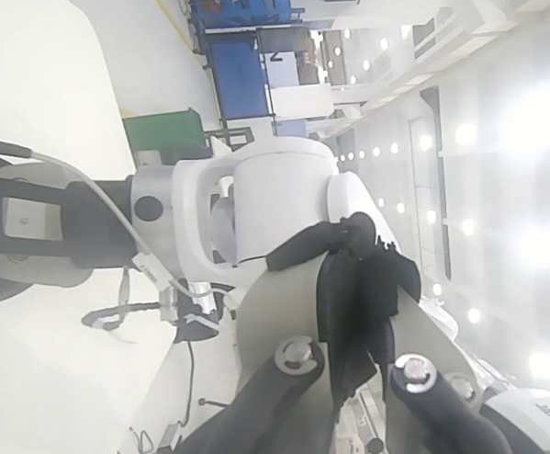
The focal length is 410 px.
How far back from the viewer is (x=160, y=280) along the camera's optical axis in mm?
274

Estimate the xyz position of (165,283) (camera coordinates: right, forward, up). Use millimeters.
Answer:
(-63, 275, -37)

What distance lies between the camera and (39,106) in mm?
578

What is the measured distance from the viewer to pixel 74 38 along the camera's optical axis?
0.72 metres

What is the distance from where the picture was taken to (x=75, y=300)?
54.8cm

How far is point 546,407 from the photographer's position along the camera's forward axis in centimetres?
41.8

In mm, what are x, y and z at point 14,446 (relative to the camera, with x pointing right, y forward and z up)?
(-212, 390, -189)

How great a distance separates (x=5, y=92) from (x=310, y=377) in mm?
534

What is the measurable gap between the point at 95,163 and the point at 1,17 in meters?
0.20

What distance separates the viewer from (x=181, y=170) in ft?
0.90

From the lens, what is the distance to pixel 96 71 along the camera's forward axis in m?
0.78

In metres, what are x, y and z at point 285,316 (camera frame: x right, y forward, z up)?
(0.004, 0.113, -0.025)

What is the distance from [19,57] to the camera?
56.3 centimetres

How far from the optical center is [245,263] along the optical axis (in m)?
0.27

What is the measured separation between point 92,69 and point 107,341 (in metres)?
0.43
